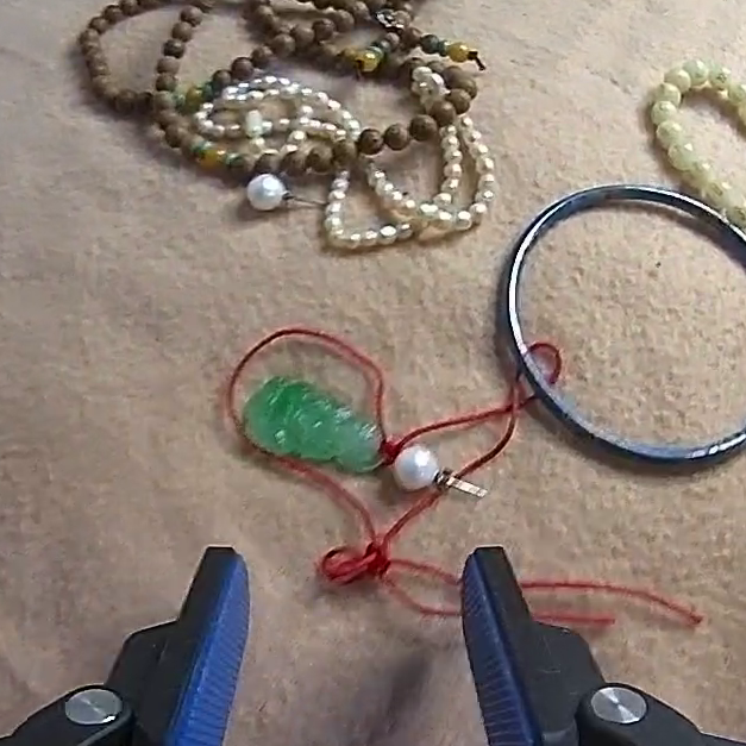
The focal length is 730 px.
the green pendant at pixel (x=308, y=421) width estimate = 1.6 cm
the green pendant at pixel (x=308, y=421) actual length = 3.1 cm
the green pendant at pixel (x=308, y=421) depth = 15.3 cm
